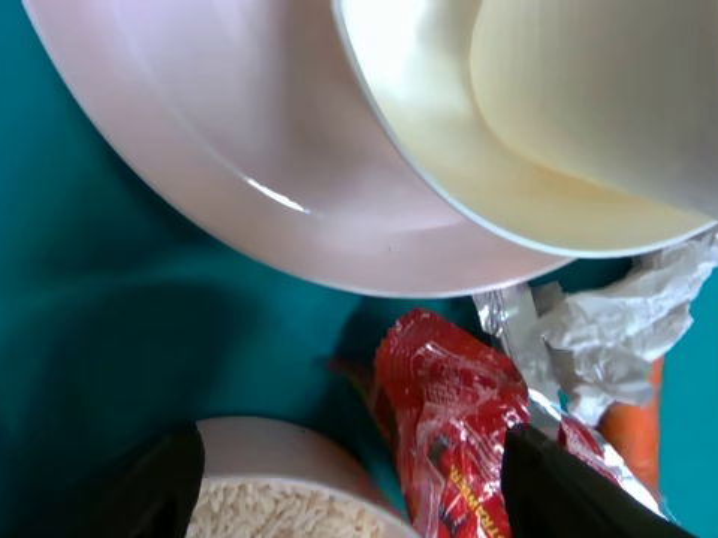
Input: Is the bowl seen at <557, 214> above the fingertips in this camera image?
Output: Yes.
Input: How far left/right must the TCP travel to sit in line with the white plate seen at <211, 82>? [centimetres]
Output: Left 3.5 centimetres.
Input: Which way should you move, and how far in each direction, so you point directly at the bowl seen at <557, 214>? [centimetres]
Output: Right 4.7 centimetres, then up 3.5 centimetres.
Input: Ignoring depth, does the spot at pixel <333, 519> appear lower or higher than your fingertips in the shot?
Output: Lower.
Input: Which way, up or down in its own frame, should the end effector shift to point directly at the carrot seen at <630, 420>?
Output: Down.
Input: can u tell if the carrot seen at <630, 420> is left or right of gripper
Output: Right.
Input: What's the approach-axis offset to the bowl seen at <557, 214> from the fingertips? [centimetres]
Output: 3.3 centimetres.
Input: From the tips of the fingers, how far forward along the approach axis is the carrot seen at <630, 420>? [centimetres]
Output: 4.7 centimetres.
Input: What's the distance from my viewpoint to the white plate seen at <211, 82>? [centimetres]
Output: 12.1 centimetres.
